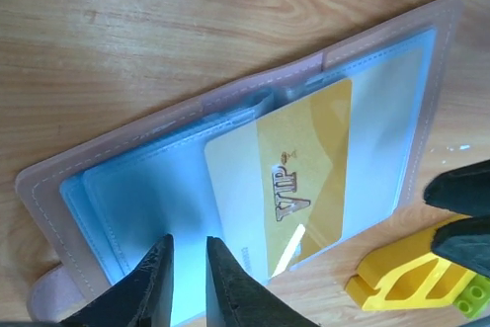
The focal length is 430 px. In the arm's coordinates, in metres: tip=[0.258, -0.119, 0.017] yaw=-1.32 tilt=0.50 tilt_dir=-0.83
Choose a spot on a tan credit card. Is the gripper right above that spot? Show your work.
Tan credit card: pixel (276, 160)
Going straight down, the gripper lands at: (182, 236)
Offset right in the picture ~ 0.034 m
Offset up in the picture ~ 0.024 m
Picture right, in the arm's axes = (cos(yaw), sin(yaw)) = (cos(-1.32), sin(-1.32)) = (0.248, -0.969)
Picture up, in the arm's axes = (-sin(yaw), cos(yaw)) = (0.969, 0.248)
Move = offset right * picture right + offset up * picture up = 0.034 * (0.248, -0.969) + 0.024 * (0.969, 0.248) = (0.032, -0.027) m
Target = tip + move = (0.258, -0.119) + (0.032, -0.027) = (0.290, -0.146) m
Distance to move = sqrt(0.032**2 + (-0.027)**2) = 0.042 m
Lined up (within 0.02 m)? 0.042 >= 0.02, so no
